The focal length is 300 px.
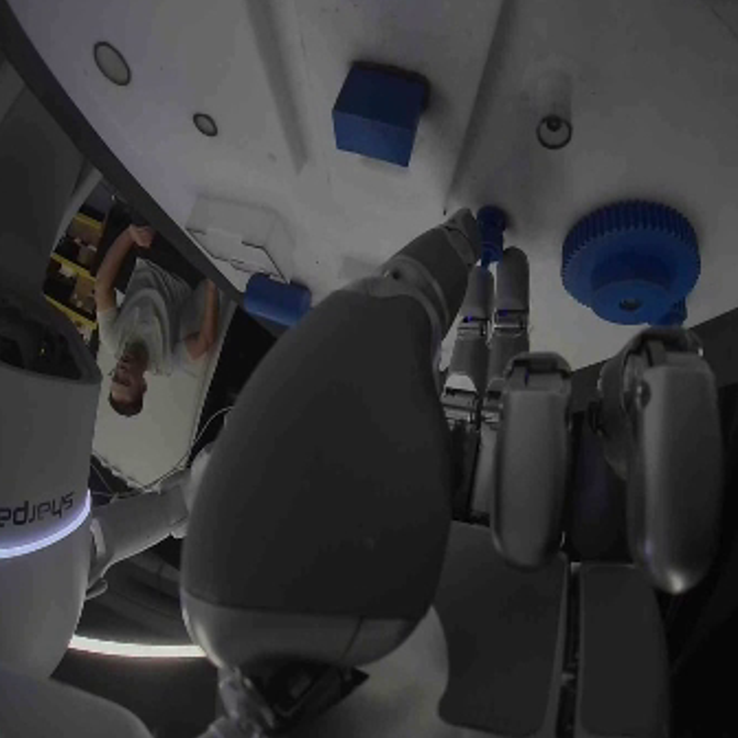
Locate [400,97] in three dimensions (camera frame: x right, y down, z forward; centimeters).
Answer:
(0.7, -5.6, 6.4)

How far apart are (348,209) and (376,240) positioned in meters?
0.023

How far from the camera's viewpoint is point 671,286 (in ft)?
0.259

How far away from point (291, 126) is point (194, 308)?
149.3 cm

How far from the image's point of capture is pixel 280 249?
184 mm

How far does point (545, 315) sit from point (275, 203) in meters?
0.177

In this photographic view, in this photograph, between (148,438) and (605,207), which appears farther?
(148,438)

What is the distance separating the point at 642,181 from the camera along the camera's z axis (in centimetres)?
6.4

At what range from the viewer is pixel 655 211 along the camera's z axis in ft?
0.218

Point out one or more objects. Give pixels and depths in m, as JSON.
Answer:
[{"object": "small blue peg", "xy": [493, 220], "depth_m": 0.110}, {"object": "blue gear", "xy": [633, 255], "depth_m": 0.078}]

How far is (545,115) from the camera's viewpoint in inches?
2.13

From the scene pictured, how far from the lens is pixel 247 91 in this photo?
0.270ft

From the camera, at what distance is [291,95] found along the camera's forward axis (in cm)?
8.9

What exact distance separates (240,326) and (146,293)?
0.560 m

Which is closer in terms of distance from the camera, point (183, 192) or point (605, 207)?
point (605, 207)

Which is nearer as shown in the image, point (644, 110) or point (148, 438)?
point (644, 110)

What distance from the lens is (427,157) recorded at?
0.089 meters

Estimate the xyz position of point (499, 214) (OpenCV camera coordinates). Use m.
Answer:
(0.053, -0.052, 0.110)
